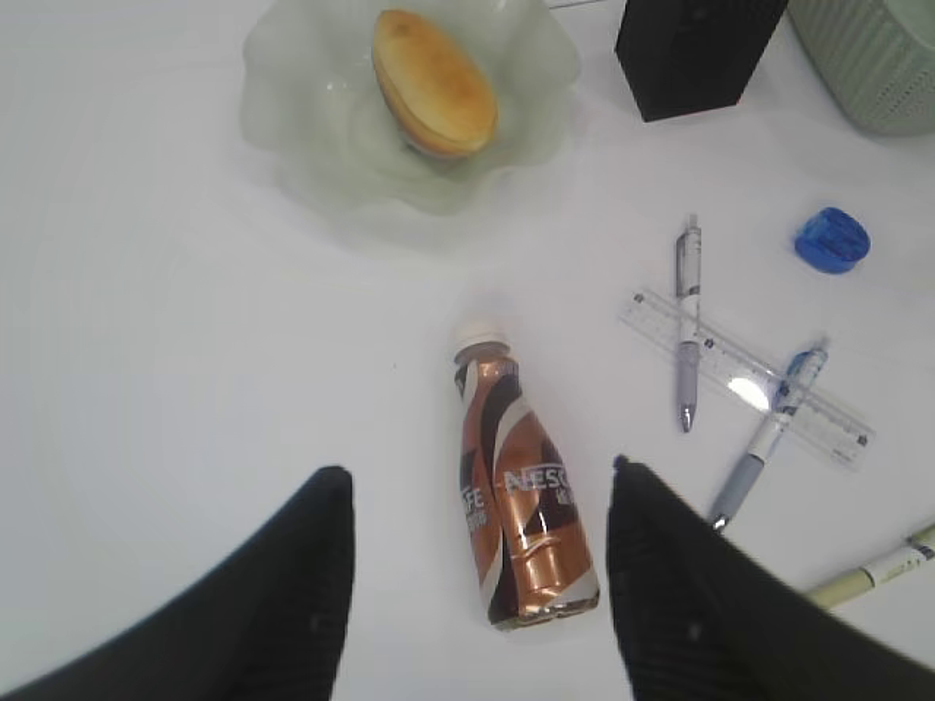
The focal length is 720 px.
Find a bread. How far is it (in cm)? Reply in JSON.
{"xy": [440, 98], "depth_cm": 44.7}
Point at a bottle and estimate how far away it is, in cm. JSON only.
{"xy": [536, 576], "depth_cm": 33.8}
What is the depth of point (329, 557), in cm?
10.2
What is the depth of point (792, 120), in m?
0.52
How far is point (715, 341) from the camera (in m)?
0.44
